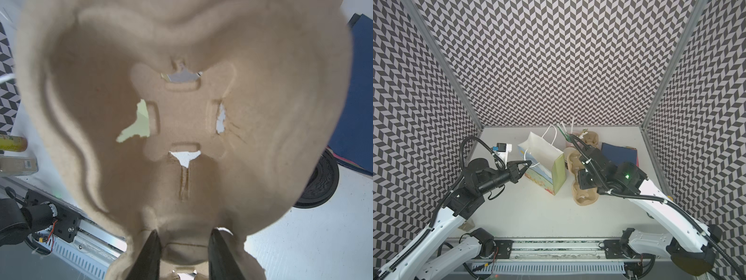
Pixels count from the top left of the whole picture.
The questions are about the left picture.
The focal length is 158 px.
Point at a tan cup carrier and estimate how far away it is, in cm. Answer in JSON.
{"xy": [184, 123], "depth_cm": 9.9}
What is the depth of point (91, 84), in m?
0.061
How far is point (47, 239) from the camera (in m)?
0.425
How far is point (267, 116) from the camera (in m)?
0.070
